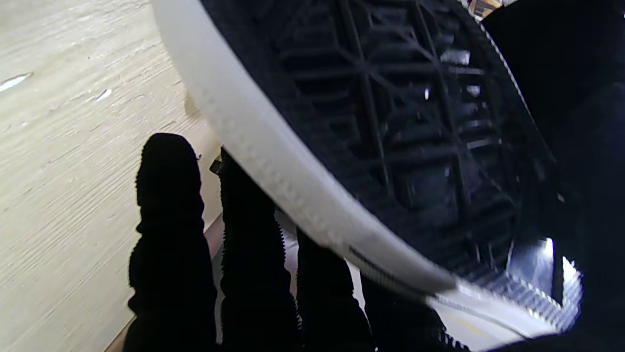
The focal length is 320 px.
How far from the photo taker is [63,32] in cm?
16.3

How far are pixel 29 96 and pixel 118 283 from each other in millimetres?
261

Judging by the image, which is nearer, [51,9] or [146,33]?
[51,9]

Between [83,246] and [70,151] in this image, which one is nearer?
[70,151]

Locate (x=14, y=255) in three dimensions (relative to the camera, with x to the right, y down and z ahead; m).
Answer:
(-0.192, 0.051, 0.211)

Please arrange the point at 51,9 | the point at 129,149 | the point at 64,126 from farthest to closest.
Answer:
the point at 129,149 → the point at 64,126 → the point at 51,9

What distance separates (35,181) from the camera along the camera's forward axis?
0.20m

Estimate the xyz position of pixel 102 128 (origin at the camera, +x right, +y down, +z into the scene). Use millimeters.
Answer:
(-144, -33, 221)

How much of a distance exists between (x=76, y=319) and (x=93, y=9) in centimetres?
29.6

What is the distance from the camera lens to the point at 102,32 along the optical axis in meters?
0.18

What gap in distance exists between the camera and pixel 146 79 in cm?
23.5

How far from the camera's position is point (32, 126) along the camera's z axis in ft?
0.57

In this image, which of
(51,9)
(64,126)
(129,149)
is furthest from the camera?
(129,149)

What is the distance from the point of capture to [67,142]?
201 mm

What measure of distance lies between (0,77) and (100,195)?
127mm

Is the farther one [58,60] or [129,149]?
[129,149]

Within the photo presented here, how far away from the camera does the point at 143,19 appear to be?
0.20 m

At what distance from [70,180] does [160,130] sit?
0.08m

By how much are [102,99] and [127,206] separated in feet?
0.40

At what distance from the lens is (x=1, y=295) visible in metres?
0.22

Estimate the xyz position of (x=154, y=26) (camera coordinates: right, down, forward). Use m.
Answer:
(-0.108, -0.102, 0.215)

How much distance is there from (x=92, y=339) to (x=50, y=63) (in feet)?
1.11

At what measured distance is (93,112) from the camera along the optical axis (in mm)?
208
